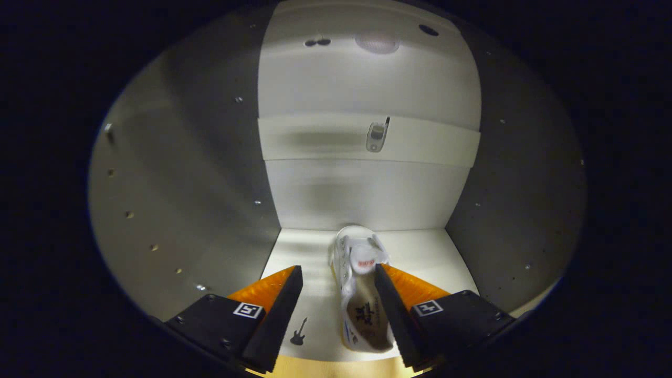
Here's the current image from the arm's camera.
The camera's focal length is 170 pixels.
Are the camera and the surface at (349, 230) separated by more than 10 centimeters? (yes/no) Yes.
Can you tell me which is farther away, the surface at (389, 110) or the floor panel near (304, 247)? The floor panel near (304, 247) is deeper.
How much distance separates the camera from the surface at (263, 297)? Depth: 8.1 centimeters.
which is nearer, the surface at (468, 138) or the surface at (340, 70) The surface at (340, 70), by the look of it.
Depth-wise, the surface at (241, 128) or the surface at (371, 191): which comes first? Going with the surface at (241, 128).
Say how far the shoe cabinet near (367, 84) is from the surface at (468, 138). Roughly 18.6 centimeters in a straight line.
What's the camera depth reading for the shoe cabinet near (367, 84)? The shoe cabinet near (367, 84) sits about 18.5 centimeters away.
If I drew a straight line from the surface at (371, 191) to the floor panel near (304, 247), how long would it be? Best guess: 16.1 centimeters.
